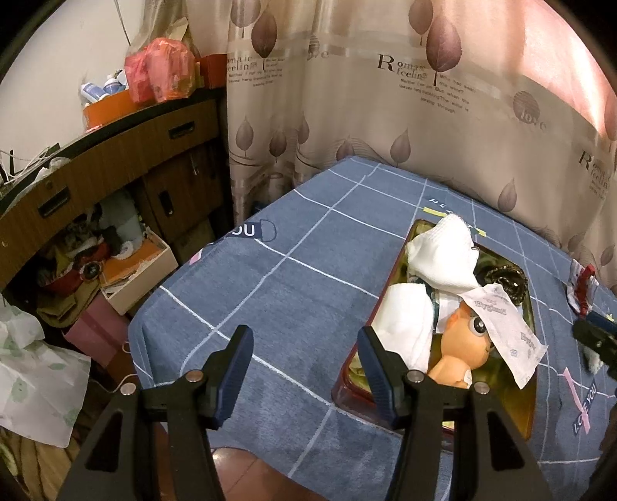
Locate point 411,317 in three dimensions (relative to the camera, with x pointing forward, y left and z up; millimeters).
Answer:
(169, -84, -40)

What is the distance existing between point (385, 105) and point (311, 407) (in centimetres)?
58.6

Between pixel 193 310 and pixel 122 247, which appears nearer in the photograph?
pixel 193 310

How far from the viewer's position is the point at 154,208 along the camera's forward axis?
626 mm

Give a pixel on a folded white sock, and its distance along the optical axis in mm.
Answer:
[405, 323], 168 mm

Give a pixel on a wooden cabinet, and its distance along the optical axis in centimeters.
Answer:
[116,162], 41.0 centimeters

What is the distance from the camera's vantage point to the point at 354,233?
32.8cm

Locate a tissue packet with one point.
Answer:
[504, 327]

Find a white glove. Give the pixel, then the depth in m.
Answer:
(443, 250), 0.200 m

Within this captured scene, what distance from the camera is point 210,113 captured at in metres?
0.595

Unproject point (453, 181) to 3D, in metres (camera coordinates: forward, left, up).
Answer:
(0.452, -0.352, 0.199)

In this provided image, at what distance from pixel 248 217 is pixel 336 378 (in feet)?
2.188

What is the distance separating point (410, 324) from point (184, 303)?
0.216 m

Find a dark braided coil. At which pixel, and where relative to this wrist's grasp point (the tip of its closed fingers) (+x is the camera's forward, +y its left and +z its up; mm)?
(504, 281), offset (58, -218, 18)

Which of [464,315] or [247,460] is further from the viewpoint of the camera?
[464,315]

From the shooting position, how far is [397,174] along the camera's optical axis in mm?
499

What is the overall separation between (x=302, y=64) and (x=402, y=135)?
0.323m

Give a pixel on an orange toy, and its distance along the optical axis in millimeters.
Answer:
(458, 347), 146 millimeters

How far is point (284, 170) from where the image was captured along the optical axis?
2.372ft

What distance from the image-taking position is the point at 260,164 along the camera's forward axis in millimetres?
654

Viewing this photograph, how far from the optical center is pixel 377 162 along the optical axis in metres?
0.540

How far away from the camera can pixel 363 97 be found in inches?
17.57

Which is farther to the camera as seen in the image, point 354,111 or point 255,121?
point 255,121
